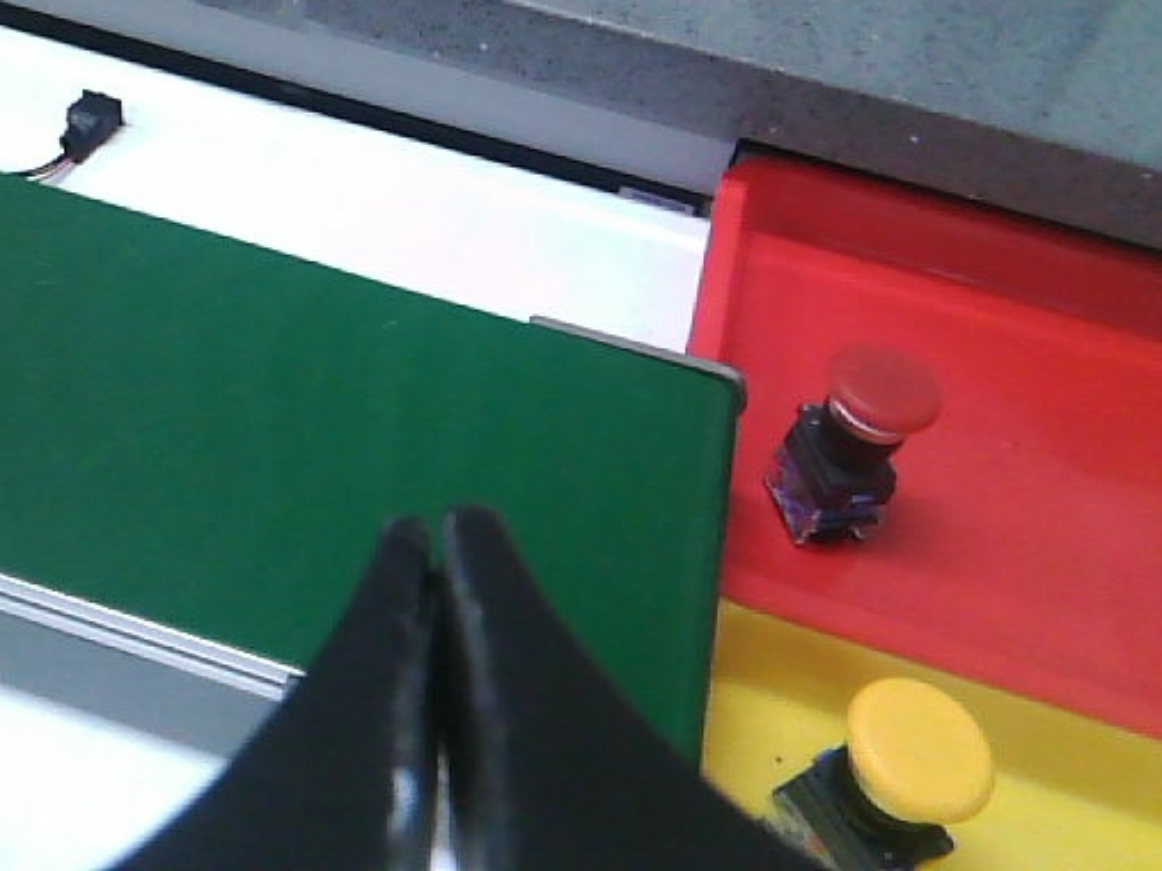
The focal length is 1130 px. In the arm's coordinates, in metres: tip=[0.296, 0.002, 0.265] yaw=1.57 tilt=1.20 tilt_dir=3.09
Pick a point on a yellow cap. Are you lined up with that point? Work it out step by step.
Yellow cap: at (920, 750)
Going straight down, the gripper lands: below the image
Gap right in the image ~ 0.142 m
Gap up in the image ~ 0.075 m
Image right, in the arm's axes = (cos(yaw), sin(yaw)) = (cos(1.57), sin(1.57)) = (0.001, 1.000)
Image up, in the arm's axes = (-sin(yaw), cos(yaw)) = (-1.000, 0.001)
Move = gap right * image right + gap up * image up = 0.142 * (0.001, 1.000) + 0.075 * (-1.000, 0.001) = (-0.075, 0.142) m
Goal = tip + move = (0.296, 0.002) + (-0.075, 0.142) = (0.221, 0.144) m
Length of the move = sqrt((-0.075)**2 + 0.142**2) = 0.161 m
Lined up (within 0.02 m)? 0.161 >= 0.02, so no
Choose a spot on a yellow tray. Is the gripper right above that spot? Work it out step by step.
Yellow tray: at (1082, 796)
Going straight down, the gripper lands: below the image
Gap right in the image ~ 0.233 m
Gap up in the image ~ 0.098 m
Image right, in the arm's axes = (cos(yaw), sin(yaw)) = (cos(1.57), sin(1.57)) = (0.001, 1.000)
Image up, in the arm's axes = (-sin(yaw), cos(yaw)) = (-1.000, 0.001)
Move = gap right * image right + gap up * image up = 0.233 * (0.001, 1.000) + 0.098 * (-1.000, 0.001) = (-0.098, 0.233) m
Goal = tip + move = (0.296, 0.002) + (-0.098, 0.233) = (0.198, 0.235) m
Length of the move = sqrt((-0.098)**2 + 0.233**2) = 0.253 m
Lined up (within 0.02 m)? 0.253 >= 0.02, so no
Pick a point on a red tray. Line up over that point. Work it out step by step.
Red tray: at (1016, 571)
Going straight down, the gripper lands: below the image
Gap right in the image ~ 0.244 m
Gap up in the image ~ 0.183 m
Image right, in the arm's axes = (cos(yaw), sin(yaw)) = (cos(1.57), sin(1.57)) = (0.001, 1.000)
Image up, in the arm's axes = (-sin(yaw), cos(yaw)) = (-1.000, 0.001)
Move = gap right * image right + gap up * image up = 0.244 * (0.001, 1.000) + 0.183 * (-1.000, 0.001) = (-0.183, 0.244) m
Goal = tip + move = (0.296, 0.002) + (-0.183, 0.244) = (0.113, 0.246) m
Length of the move = sqrt((-0.183)**2 + 0.244**2) = 0.305 m
Lined up before moving (within 0.02 m)? 0.305 >= 0.02, so no
